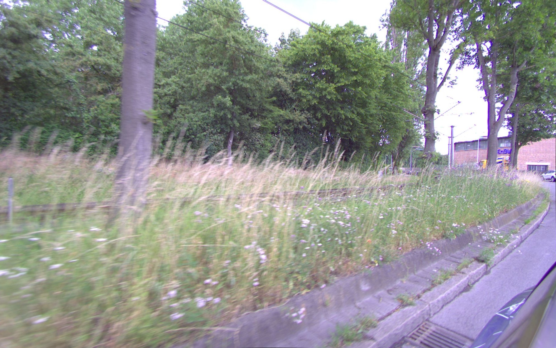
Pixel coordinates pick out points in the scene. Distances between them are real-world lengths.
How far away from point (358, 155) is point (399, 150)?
2230cm

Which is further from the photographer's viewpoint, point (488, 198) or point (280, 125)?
point (280, 125)

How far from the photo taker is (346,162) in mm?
30634

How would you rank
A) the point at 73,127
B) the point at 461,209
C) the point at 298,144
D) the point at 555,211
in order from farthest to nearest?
the point at 298,144
the point at 73,127
the point at 555,211
the point at 461,209

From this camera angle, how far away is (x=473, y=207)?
5.83 m

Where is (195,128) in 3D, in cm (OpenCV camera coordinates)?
(-484, -248, 1762)

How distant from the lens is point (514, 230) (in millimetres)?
6369

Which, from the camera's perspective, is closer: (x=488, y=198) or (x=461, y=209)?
(x=461, y=209)

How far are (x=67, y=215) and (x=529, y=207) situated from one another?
12617 mm

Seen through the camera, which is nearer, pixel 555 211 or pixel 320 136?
pixel 555 211

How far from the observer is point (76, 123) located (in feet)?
54.4

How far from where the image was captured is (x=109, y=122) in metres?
14.9

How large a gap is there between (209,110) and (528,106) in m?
24.9

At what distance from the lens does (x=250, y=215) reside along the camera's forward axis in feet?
31.2

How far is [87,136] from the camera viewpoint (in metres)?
14.6

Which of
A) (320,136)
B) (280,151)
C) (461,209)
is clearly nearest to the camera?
(461,209)

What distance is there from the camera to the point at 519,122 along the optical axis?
2341 cm

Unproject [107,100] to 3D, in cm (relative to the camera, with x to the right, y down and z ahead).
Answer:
(-864, -349, 1489)

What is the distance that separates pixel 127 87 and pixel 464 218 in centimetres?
595

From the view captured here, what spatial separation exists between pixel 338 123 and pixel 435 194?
20435 mm

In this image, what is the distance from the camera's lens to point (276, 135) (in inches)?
912

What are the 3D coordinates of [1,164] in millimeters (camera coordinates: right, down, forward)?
(-11359, -261, 11959)

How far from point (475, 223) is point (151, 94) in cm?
631
